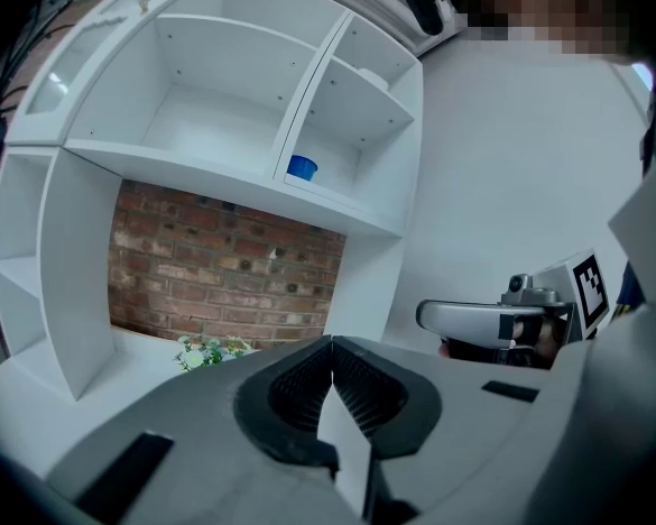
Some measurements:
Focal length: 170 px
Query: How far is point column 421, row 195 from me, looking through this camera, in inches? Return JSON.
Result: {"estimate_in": 26.6}
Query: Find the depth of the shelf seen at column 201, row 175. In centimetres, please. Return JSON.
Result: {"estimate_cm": 21.1}
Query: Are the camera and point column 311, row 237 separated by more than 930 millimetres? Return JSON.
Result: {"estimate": false}
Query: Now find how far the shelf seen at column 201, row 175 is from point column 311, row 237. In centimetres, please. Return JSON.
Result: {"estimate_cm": 41.7}
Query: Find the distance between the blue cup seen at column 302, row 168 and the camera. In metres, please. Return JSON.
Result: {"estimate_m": 0.323}
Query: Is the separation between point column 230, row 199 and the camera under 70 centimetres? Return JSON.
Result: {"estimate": true}
